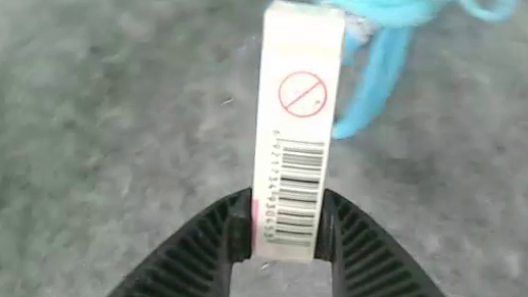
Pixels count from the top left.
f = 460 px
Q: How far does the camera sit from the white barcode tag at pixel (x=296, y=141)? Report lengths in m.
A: 0.109 m.
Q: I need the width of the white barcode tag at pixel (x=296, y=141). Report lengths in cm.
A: 1.7 cm.
